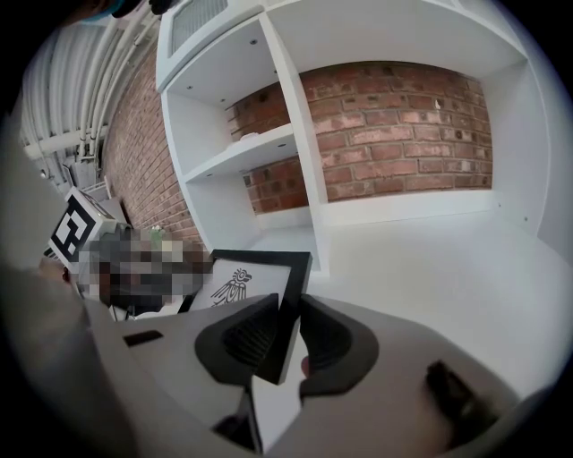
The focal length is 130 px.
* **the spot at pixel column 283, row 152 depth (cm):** 27.7
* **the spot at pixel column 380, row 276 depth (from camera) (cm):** 20.5
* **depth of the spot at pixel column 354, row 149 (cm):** 38.5
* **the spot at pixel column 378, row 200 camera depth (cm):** 35.9
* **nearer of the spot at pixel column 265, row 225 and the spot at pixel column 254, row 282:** spot at pixel column 254, row 282
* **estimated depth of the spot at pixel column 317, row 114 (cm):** 36.6
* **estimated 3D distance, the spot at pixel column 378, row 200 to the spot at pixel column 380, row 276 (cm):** 25.3
